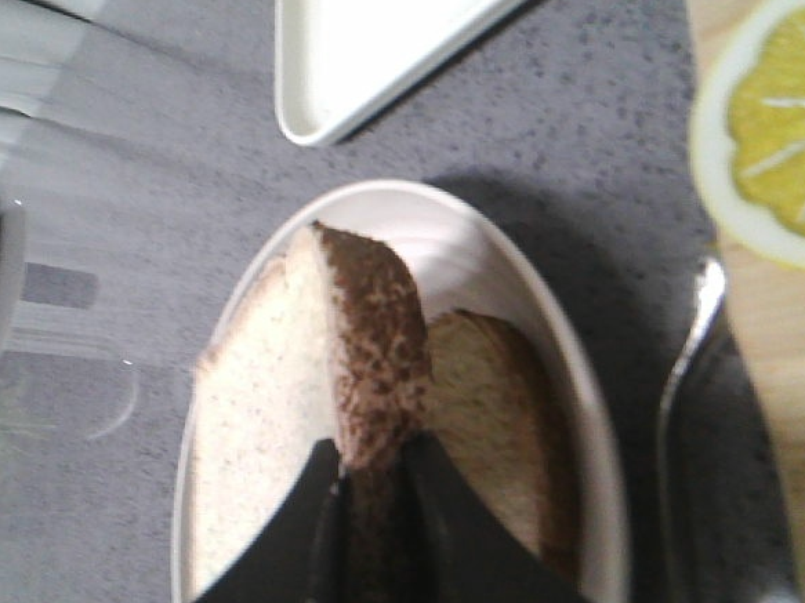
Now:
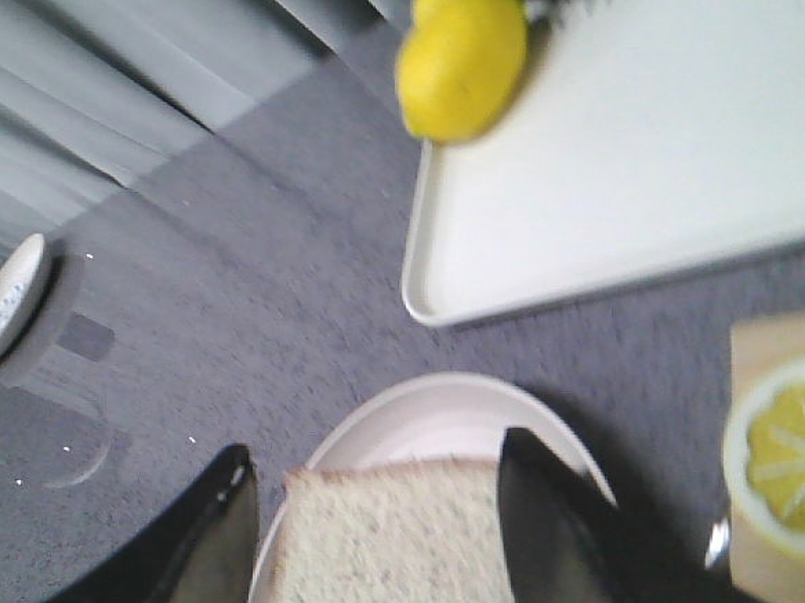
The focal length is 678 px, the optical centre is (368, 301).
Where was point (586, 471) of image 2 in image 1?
[498, 255]
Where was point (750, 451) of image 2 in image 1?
[736, 146]
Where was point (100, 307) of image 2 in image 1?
[33, 252]
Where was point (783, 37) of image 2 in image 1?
out of view
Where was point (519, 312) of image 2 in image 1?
[415, 87]
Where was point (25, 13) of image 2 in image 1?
out of view
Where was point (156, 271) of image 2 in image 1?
[70, 195]
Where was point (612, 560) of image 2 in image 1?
on the gripper
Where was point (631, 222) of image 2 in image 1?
out of view
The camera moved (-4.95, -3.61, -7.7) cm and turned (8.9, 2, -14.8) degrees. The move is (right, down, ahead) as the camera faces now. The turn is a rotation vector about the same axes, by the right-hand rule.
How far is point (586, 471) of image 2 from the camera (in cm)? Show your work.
In image 1: (498, 255)
Lens distortion: small
Without the rotation = (498, 255) rotated by (-8.9, -2, 14.8) degrees = (468, 391)
Disparity in x = 468 − 586 = -118 px
Pixels from centre = 468 − 368 = 100 px
Depth = (focal length × move right − pixels from centre × move ahead) ÷ disparity = (678 × (-4.95) − 100 × (-7.7)) ÷ (-118) = (-3356.1 − (-770)) ÷ (-118) = -2586.1 ÷ (-118) = 21.9 cm
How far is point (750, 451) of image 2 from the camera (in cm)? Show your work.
In image 1: (736, 146)
Lens distortion: small
Without the rotation = (736, 146) rotated by (-8.9, -2, 14.8) degrees = (715, 347)
Disparity in y = 347 − 451 = -104 px
Pixels from centre = 347 − 301 = 46 px
Depth = (focal length × move down − pixels from centre × move ahead) ÷ disparity = (678 × (-3.61) − 46 × (-7.7)) ÷ (-104) = (-2447.58 − (-354.2)) ÷ (-104) = -2093.38 ÷ (-104) = 20.1 cm
